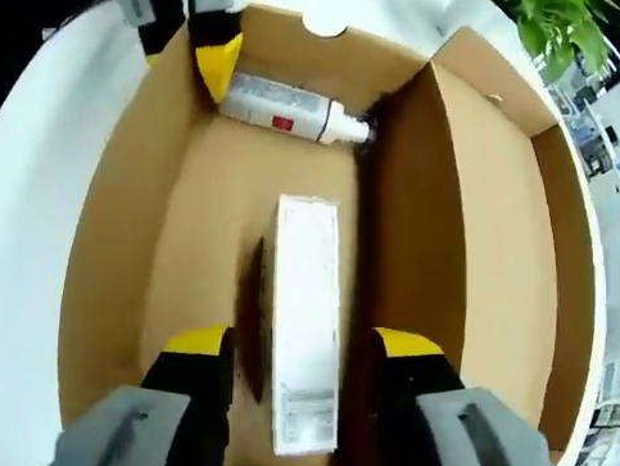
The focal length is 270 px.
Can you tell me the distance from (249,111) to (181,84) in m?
0.06

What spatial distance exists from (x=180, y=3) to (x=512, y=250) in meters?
0.26

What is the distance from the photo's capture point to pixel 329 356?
110 millimetres

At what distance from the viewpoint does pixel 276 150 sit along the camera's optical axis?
0.652 feet

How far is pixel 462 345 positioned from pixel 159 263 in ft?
0.58

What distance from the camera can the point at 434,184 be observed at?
5.55 inches

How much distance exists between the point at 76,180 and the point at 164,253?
98 mm

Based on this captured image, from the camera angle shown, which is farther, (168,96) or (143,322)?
(143,322)

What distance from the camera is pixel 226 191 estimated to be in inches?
7.11

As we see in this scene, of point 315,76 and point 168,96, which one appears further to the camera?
point 315,76

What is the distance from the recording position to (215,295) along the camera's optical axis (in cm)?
16.3

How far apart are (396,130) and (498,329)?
0.494 ft

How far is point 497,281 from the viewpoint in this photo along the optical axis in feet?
0.38

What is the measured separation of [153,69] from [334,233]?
0.379ft

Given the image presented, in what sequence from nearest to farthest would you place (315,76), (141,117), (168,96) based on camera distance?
1. (141,117)
2. (168,96)
3. (315,76)

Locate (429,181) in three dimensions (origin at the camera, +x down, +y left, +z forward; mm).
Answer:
(-29, -70, 146)

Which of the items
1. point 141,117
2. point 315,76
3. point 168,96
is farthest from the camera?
point 315,76

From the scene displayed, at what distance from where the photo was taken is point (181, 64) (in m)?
0.12

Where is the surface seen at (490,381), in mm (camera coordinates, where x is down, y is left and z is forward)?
(79, -94, 101)

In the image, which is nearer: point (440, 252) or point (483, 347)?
point (483, 347)

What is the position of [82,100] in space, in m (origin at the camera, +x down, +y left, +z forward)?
(-0.116, 0.205, 0.158)

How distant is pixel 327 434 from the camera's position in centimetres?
10.1

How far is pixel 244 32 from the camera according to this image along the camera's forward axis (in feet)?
0.45
